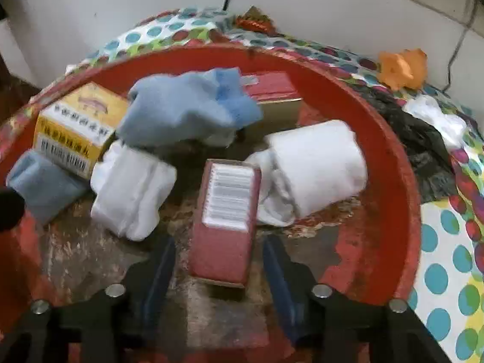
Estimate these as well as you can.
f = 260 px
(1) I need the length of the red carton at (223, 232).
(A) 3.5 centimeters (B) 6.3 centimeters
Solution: B
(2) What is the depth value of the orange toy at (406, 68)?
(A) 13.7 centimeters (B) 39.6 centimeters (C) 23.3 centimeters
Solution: C
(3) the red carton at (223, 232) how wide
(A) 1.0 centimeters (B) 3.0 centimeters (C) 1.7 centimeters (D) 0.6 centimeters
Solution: B
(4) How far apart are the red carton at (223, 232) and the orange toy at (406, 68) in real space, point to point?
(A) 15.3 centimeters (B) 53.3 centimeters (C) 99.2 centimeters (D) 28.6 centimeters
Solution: D
